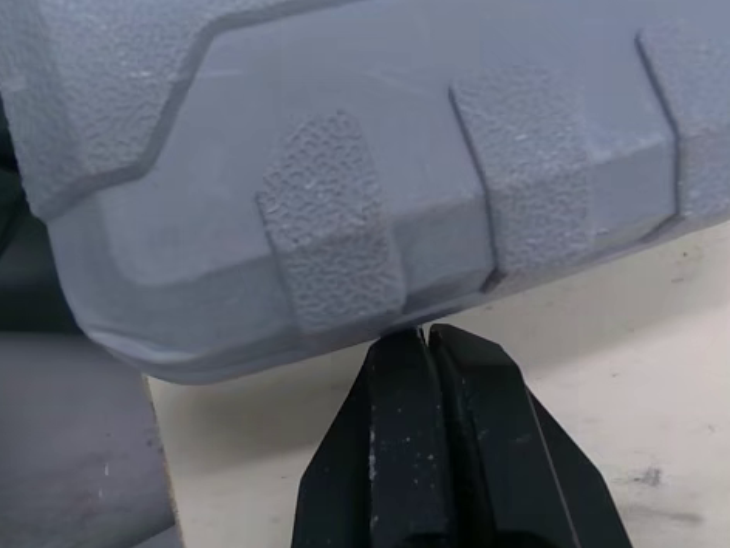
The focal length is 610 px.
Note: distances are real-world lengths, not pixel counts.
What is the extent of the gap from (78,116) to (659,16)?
2.68 inches

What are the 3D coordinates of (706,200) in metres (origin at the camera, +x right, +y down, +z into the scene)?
(0.043, -0.009, 0.076)

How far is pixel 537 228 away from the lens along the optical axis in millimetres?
71

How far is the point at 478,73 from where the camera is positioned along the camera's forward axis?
0.07 metres

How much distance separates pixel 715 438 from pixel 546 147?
7.4 cm

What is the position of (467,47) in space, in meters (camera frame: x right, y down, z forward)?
(0.012, -0.026, 0.070)

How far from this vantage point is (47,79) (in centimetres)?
6.6

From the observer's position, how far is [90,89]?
6.6cm

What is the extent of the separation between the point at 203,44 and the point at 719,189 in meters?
0.07

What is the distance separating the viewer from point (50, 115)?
2.62 inches

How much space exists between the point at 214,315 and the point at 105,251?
13 millimetres

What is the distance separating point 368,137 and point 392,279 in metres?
0.02

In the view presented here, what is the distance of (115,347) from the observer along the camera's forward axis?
7.0cm

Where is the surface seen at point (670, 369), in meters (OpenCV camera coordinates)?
(0.057, 0.018, 0.111)

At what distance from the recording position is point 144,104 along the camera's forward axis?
66 mm

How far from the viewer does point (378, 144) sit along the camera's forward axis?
67 millimetres

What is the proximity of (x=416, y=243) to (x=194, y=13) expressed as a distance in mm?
35

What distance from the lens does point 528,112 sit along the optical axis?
0.227ft
